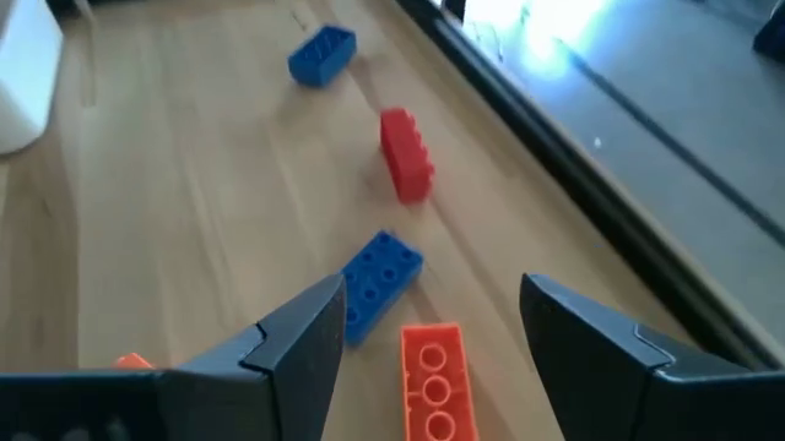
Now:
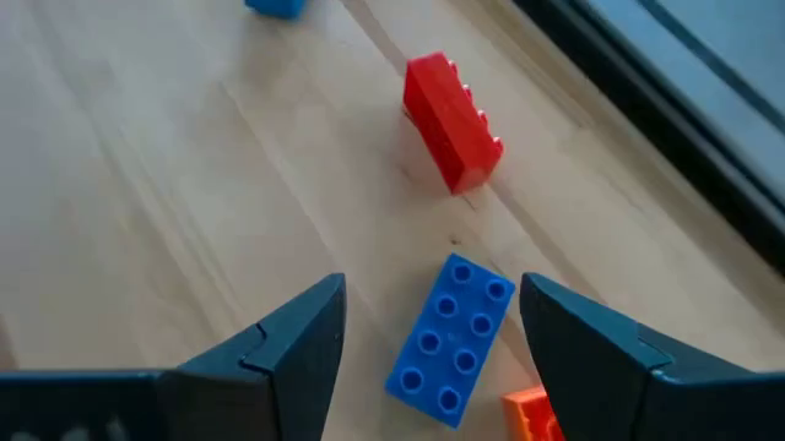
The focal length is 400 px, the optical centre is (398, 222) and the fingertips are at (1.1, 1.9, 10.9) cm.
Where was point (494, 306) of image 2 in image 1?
[402, 265]
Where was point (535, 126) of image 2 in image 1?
[475, 172]
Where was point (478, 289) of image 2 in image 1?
[393, 252]
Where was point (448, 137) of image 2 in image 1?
[396, 160]
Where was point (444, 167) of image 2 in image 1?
[396, 183]
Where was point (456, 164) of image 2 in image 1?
[398, 178]
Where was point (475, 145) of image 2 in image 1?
[415, 167]
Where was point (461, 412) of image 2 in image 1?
[361, 326]
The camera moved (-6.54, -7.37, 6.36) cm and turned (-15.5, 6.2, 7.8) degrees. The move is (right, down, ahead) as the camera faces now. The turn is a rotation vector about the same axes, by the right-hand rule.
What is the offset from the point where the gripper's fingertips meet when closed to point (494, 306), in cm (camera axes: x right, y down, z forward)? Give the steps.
Match in image 1: (402, 265)
Lens distortion: small
Without the rotation = (402, 265) rotated by (15.5, -6.2, -7.8) degrees = (357, 158)
Disparity in y = 158 − 306 = -148 px
Pixels from centre = 158 − 222 = -64 px
Depth = (focal length × move down − pixels from centre × move ahead) ÷ disparity = (400 × (-7.37) − (-64) × 6.36) ÷ (-148) = (-2948 − (-407.04)) ÷ (-148) = -2540.96 ÷ (-148) = 17.2 cm
Right of the camera = (x − centre x) × depth ÷ focal length = (494 − 398) × 17.2 ÷ 400 = 4.1 cm
Down from the camera = (y − centre y) × depth ÷ focal length = (306 − 222) × 17.2 ÷ 400 = 3.6 cm
From the fingertips = (right, down, depth) − fingertips = (4.1, 3.6, 17.2) − (1.1, 1.9, 10.9) = (3.0, 1.7, 6.3) cm
Would closing now pinch that exact spot? no
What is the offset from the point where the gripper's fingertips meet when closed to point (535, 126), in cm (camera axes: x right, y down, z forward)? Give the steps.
Match in image 1: (475, 172)
Lens distortion: small
Without the rotation = (475, 172) rotated by (15.5, -6.2, -7.8) degrees = (419, 49)
Disparity in x = 419 − 535 = -116 px
Pixels from centre = 419 − 398 = 21 px
Depth = (focal length × move right − pixels from centre × move ahead) ÷ disparity = (400 × (-6.54) − 21 × 6.36) ÷ (-116) = (-2616 − 133.56) ÷ (-116) = -2749.56 ÷ (-116) = 23.7 cm
Right of the camera = (x − centre x) × depth ÷ focal length = (535 − 398) × 23.7 ÷ 400 = 8.1 cm
Down from the camera = (y − centre y) × depth ÷ focal length = (126 − 222) × 23.7 ÷ 400 = -5.7 cm
From the fingertips = (right, down, depth) − fingertips = (8.1, -5.7, 23.7) − (1.1, 1.9, 10.9) = (7.0, -7.6, 12.8) cm
Would closing now pinch that exact spot? no
